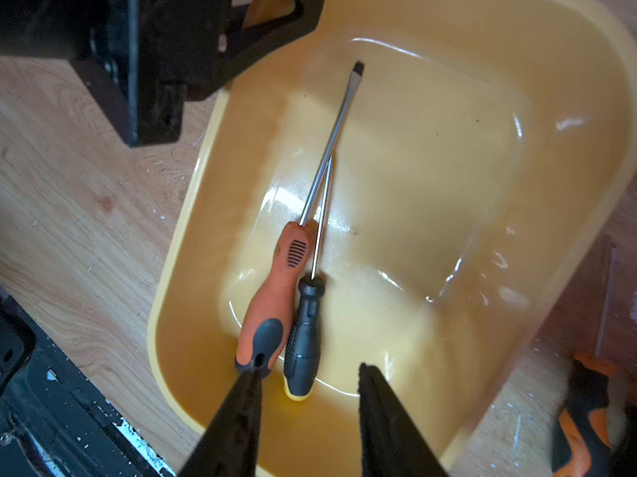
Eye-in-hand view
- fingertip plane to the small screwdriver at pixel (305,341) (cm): 8
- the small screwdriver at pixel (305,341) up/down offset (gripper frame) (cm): down 7
